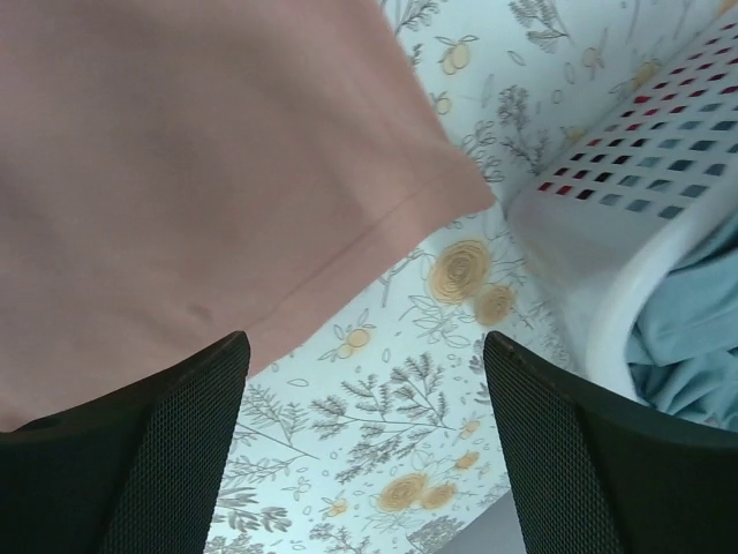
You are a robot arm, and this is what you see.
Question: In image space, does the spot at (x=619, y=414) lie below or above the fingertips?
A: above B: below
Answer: B

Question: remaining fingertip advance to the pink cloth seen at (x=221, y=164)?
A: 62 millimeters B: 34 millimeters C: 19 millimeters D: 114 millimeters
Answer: A

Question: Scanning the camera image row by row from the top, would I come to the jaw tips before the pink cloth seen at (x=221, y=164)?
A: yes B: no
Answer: B

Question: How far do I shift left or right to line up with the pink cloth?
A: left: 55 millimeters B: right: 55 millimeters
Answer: A

